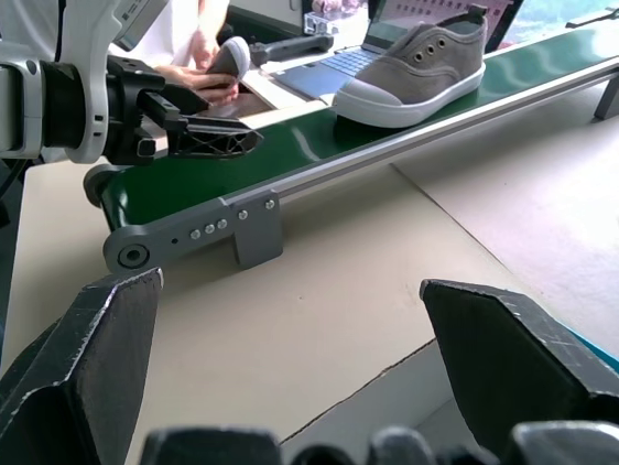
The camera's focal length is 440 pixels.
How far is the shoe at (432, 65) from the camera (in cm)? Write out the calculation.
True span ≈ 14.1 cm
Endpoints: (345, 117), (486, 34)
Apparent span = √((486 - 345)² + (117 - 34)²) = 164 px
Depth = focal length · true span / apparent span = 440 · 14.1 / 164 = 37.8 cm
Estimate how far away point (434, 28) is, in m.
0.360
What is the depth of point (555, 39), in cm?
50.8
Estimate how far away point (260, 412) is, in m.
0.258
